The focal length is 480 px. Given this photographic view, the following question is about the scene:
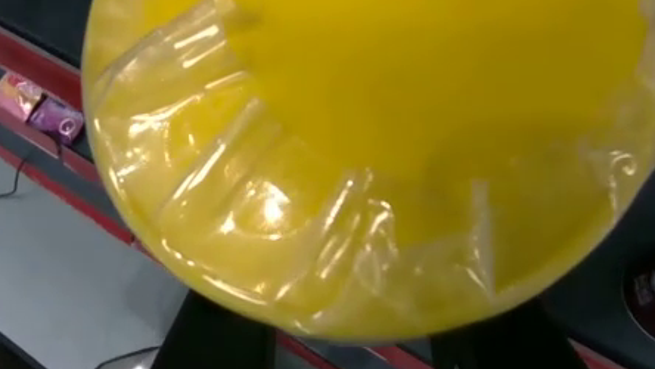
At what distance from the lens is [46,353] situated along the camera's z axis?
1207mm

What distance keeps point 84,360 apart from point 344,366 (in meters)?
0.67

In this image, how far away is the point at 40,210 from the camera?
1.34 meters

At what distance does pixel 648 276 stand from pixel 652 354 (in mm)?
50

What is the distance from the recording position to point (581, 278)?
305 millimetres

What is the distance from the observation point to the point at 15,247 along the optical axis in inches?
51.76

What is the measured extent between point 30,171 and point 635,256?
1.43 metres

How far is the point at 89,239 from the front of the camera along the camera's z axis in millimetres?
1300

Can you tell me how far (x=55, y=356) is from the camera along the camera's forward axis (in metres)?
1.20

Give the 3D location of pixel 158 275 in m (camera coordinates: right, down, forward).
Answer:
(-0.444, 0.239, 1.249)

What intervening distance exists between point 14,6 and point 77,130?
0.45 meters

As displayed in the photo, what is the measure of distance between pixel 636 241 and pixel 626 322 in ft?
0.17

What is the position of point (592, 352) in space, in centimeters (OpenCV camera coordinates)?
(15.3, 9.8, 28.8)

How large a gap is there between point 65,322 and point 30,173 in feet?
1.40

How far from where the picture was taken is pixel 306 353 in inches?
42.44

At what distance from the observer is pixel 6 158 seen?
1.36 metres

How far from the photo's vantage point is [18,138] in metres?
1.33

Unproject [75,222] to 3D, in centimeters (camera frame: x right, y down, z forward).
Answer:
(-70.5, 10.7, 132.2)
